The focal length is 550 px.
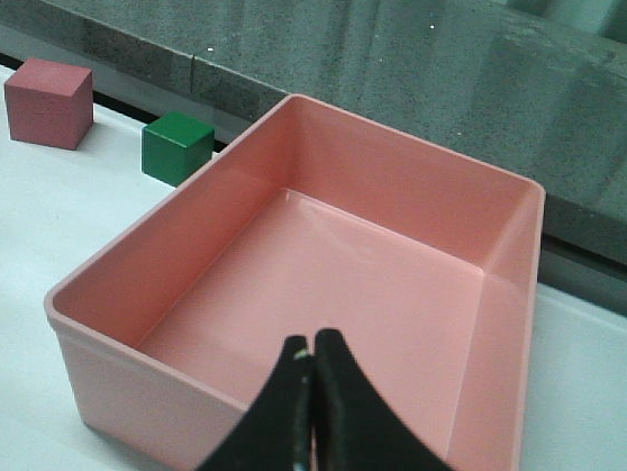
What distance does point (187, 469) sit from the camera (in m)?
0.305

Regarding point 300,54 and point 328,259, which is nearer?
point 328,259

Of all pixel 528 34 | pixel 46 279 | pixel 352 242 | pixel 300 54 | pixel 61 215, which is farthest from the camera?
pixel 528 34

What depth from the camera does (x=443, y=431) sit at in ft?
1.221

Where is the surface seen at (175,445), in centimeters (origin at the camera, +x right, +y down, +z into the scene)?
(-7.2, 10.9, 29.1)

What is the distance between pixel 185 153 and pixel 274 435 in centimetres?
45.8

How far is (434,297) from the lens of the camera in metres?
0.475

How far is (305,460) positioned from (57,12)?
2.020 feet

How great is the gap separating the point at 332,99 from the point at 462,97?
0.158 m

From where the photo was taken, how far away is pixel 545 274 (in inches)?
20.39

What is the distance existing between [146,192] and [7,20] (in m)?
0.272

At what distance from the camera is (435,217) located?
0.504 m

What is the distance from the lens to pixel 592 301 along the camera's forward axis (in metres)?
0.517

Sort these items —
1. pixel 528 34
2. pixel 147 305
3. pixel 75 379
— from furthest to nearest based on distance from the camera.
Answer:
pixel 528 34 > pixel 147 305 > pixel 75 379

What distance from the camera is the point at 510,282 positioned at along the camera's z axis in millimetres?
406

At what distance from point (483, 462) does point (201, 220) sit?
23.5cm

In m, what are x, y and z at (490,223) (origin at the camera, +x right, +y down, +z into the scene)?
(0.157, -0.011, 0.488)

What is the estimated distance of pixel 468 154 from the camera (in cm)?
50.6

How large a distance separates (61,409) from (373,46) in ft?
1.744

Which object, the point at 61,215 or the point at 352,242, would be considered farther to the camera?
the point at 352,242

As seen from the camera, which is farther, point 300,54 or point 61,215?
point 300,54

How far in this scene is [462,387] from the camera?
0.403 metres

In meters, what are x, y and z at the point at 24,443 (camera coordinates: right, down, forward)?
(-0.161, 0.116, 0.312)
